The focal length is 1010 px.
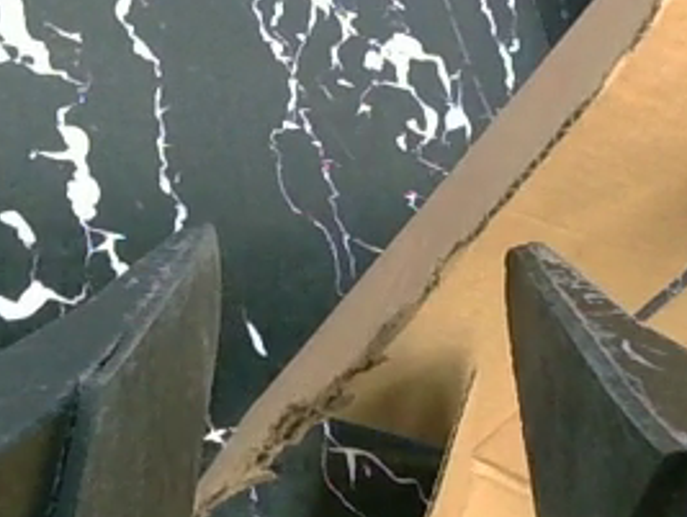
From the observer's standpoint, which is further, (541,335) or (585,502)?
(541,335)

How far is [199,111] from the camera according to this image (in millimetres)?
298

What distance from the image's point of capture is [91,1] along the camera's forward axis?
298mm

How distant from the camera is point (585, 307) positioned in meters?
0.113

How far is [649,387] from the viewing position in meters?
0.089

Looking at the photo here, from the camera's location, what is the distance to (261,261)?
28.8cm

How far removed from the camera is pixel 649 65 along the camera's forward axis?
173 millimetres

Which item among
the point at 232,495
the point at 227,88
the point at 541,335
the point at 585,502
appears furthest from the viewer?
the point at 227,88

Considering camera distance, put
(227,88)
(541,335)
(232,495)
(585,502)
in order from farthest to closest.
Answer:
(227,88)
(232,495)
(541,335)
(585,502)

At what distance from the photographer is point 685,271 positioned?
0.218 m

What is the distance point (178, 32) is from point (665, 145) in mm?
170

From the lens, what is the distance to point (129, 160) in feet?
0.932

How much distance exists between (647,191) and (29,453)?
0.152m

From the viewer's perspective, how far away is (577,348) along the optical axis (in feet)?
0.331

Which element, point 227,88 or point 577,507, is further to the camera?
point 227,88

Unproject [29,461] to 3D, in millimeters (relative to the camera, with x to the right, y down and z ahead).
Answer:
(-23, 15, 76)

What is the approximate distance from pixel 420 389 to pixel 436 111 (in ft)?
0.352

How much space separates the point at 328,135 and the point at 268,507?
0.373 feet

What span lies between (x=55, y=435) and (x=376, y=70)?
263mm

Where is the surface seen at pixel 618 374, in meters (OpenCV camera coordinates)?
(0.025, 0.010, 0.093)

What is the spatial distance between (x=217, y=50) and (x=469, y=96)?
9.0cm

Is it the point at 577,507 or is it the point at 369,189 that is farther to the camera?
the point at 369,189

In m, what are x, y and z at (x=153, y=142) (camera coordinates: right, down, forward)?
(-0.055, -0.034, 0.289)
